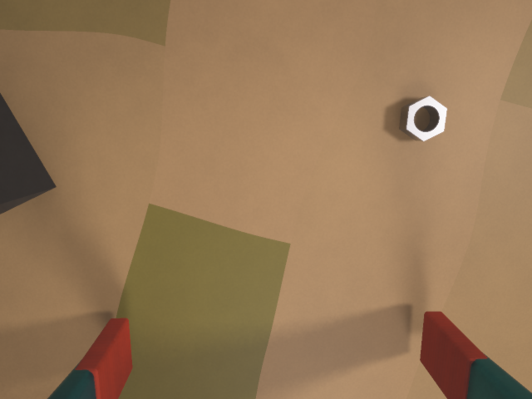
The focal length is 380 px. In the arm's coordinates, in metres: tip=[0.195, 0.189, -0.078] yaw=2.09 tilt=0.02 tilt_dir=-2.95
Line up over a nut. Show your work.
Nut: at (434, 122)
Going straight down, the gripper lands at: (276, 328)
Error right in the picture ≈ 0.054 m
Error up in the picture ≈ 0.078 m
Picture right, in the arm's axes = (cos(yaw), sin(yaw)) = (cos(2.09), sin(2.09)) = (-0.496, 0.868)
Picture up, in the arm's axes = (-sin(yaw), cos(yaw)) = (-0.868, -0.496)
Move = error right × picture right + error up × picture up = 0.054 × (-0.496, 0.868) + 0.078 × (-0.868, -0.496) = (-0.094, 0.008) m
New position = tip + move = (0.195, 0.189) + (-0.094, 0.008) = (0.101, 0.197) m
Distance to move = √((-0.094)² + 0.008²) = 0.094 m
Lined up before moving (within 0.02 m)? 0.094 ≥ 0.02, so no
